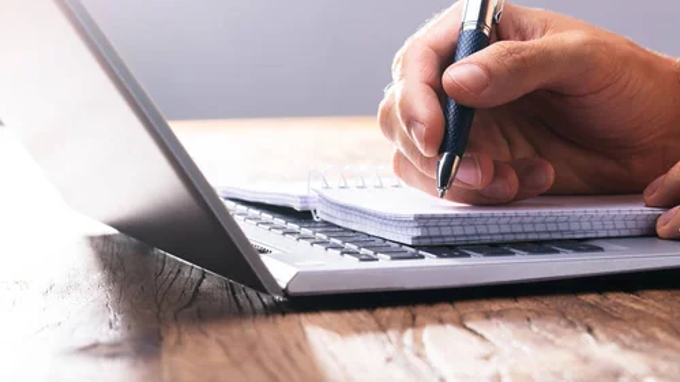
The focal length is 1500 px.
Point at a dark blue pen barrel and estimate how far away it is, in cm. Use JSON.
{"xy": [458, 111], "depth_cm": 74.3}
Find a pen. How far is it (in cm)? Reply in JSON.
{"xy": [473, 41], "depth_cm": 75.6}
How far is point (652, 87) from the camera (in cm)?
85.9
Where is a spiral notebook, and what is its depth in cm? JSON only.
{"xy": [449, 216], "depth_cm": 66.4}
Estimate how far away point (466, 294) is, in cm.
62.2
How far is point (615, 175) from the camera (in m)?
0.88
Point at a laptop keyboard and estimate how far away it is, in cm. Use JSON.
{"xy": [380, 246], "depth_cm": 65.6}
